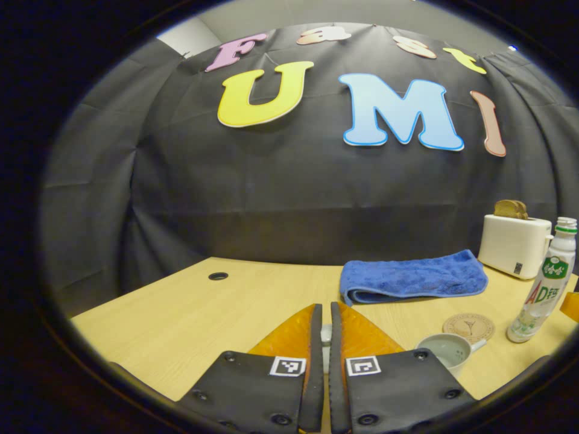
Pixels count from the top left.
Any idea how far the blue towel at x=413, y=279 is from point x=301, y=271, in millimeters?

About 315 mm.

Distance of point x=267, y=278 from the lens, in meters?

About 0.507 m.

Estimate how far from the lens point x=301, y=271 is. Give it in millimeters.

About 551 mm.

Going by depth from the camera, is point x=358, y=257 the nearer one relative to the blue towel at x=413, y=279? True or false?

False.

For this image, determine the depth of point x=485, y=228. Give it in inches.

About 13.9 in.

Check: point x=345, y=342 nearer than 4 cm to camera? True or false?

False.

